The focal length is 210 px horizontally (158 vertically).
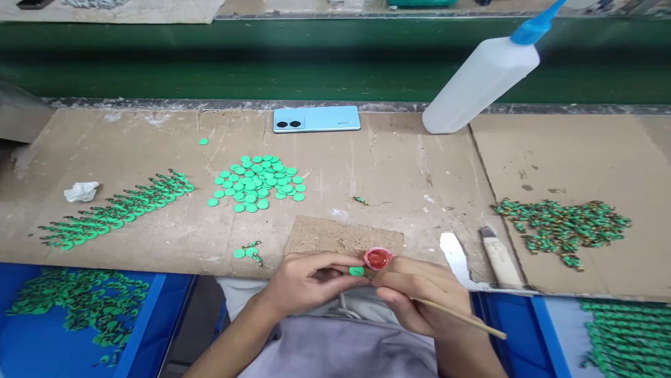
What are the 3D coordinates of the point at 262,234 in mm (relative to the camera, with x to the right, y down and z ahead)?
(-110, 91, 295)

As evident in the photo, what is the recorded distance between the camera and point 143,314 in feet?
0.981

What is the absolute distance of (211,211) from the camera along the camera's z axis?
0.301 metres

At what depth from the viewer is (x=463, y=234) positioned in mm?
340

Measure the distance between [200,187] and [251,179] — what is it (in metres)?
0.089

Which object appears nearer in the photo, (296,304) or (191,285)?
(296,304)

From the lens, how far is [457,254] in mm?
326

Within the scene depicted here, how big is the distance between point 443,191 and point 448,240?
0.331ft

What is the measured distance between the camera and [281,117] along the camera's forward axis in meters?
0.394

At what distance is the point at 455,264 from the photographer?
0.317 metres

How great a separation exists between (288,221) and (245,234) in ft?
0.231

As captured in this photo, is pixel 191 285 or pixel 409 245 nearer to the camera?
pixel 409 245

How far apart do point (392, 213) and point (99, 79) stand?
0.700 metres

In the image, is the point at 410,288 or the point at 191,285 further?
the point at 191,285

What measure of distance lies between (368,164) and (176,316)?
23.21 inches

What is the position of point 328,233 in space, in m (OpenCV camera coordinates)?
(-0.011, 0.089, 0.307)

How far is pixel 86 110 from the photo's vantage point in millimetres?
353

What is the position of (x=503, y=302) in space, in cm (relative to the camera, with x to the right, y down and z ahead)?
(34.2, 31.4, 48.3)

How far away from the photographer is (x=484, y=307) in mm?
513

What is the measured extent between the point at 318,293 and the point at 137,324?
0.379 m

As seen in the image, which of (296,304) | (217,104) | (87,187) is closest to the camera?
(296,304)

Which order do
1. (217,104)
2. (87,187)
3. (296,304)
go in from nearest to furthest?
(296,304) < (87,187) < (217,104)

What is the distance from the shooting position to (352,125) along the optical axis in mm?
406
